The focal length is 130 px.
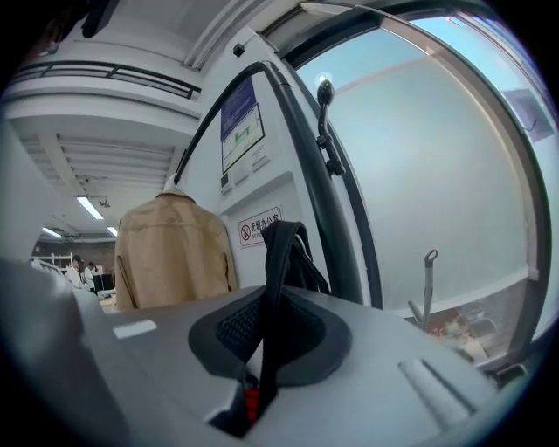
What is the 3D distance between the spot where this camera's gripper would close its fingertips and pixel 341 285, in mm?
67

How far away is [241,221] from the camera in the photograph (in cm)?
58.0

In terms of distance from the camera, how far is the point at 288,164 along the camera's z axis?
0.368 meters

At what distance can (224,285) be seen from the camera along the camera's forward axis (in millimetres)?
547

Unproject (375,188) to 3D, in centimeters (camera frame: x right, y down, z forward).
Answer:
(44.3, -14.8, 51.4)

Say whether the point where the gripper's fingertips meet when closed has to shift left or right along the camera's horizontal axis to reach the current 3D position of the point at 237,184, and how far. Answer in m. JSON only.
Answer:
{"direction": "left", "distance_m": 0.163}

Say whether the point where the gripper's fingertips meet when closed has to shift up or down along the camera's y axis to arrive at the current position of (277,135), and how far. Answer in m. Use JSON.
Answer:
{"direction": "up", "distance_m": 0.333}

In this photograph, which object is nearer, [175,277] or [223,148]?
[175,277]

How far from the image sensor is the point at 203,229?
0.575 meters

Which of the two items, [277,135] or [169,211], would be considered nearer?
[277,135]

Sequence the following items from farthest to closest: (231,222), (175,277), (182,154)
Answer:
1. (182,154)
2. (231,222)
3. (175,277)

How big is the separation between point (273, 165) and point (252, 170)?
0.101 meters

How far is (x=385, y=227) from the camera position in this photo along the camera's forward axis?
0.485m

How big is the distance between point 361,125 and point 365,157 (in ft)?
0.631

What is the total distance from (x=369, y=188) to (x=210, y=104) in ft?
5.244

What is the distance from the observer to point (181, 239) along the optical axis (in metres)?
0.501

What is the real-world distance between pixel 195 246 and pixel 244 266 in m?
0.237

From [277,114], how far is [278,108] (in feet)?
0.100

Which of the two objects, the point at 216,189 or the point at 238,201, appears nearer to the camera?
the point at 238,201

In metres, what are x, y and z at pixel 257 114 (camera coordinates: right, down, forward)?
(-0.085, -0.440, 0.461)

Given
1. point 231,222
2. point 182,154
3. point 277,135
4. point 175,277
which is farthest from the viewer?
point 182,154

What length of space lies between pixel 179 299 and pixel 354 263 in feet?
2.128

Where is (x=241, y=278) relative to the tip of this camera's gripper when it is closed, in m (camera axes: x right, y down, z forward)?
(-0.161, 0.218, 0.466)

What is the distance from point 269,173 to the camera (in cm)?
41.5

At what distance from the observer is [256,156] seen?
17.83 inches

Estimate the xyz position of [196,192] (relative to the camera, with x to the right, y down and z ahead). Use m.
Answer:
(-0.640, -0.220, 0.931)

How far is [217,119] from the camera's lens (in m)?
0.750
